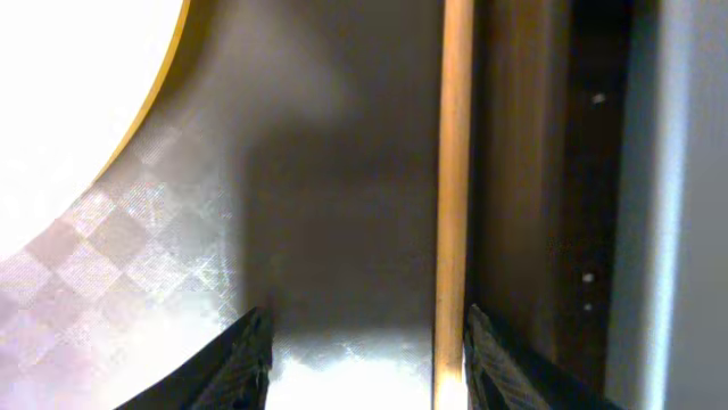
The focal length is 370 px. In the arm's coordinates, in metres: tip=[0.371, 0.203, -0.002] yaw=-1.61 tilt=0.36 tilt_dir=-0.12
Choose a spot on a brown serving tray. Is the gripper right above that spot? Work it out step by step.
Brown serving tray: pixel (319, 228)
Where the gripper would land: (359, 331)
Gap right in the picture ≈ -0.010 m
Gap up in the picture ≈ 0.028 m
Picture right, in the arm's axes = (cos(yaw), sin(yaw)) = (cos(-1.61), sin(-1.61)) = (-0.039, -0.999)
Picture up, in the arm's axes = (-sin(yaw), cos(yaw)) = (0.999, -0.039)
Move = gap right × picture right + gap up × picture up = -0.010 × (-0.039, -0.999) + 0.028 × (0.999, -0.039) = (0.028, 0.009) m
New position = tip + move = (0.371, 0.203) + (0.028, 0.009) = (0.399, 0.212) m
Distance to move = √(0.028² + 0.009²) = 0.029 m
Lined up (within 0.02 m)? 0.029 ≥ 0.02, so no
